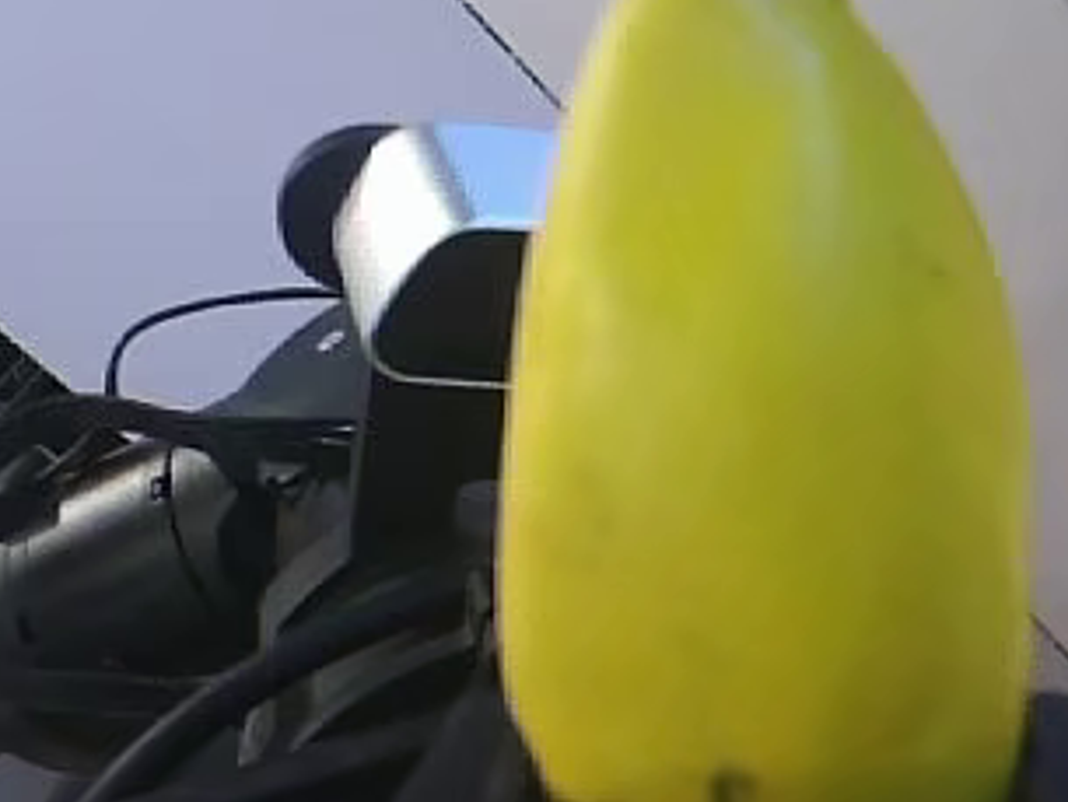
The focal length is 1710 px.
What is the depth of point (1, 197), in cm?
112.0
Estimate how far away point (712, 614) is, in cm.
9.1
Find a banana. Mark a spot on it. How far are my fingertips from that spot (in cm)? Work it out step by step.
Where the fingertips would meet: at (761, 738), depth ≈ 12.1 cm
Banana: at (765, 411), depth ≈ 9.0 cm
Forward = object depth - fingertip depth = 9.0 - 12.1 = -3.1 cm
Right of the fingertips ≈ 0.1 cm
Down from the fingertips ≈ -2.4 cm
Distance = √(forward² + right² + down²) = √((-3.1)² + 0.1² + (-2.4)²) = 3.9 cm
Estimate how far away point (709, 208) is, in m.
0.091
